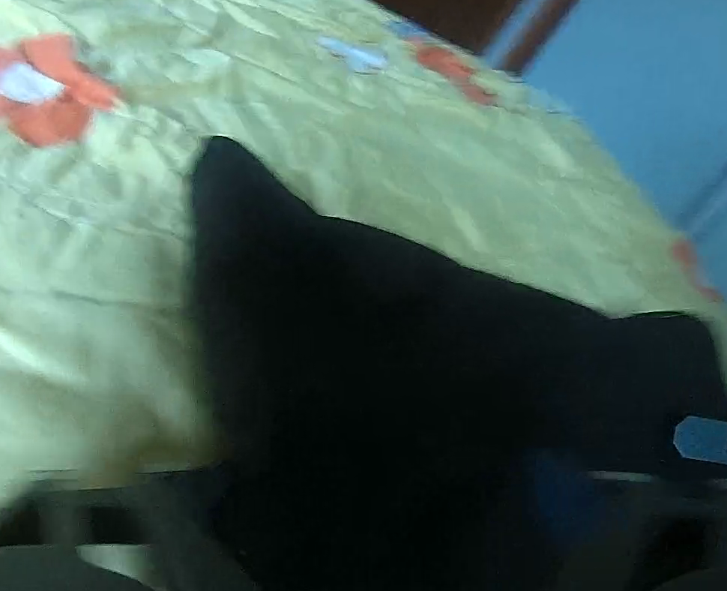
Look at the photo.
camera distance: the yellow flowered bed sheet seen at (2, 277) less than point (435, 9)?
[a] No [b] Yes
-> [b]
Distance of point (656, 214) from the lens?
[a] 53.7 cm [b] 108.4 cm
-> [a]
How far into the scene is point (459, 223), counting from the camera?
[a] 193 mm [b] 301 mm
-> [b]
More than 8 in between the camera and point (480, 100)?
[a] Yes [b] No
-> [a]
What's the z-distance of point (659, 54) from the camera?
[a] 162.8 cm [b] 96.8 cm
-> [b]
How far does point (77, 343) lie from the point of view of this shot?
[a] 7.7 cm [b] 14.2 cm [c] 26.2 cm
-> [b]
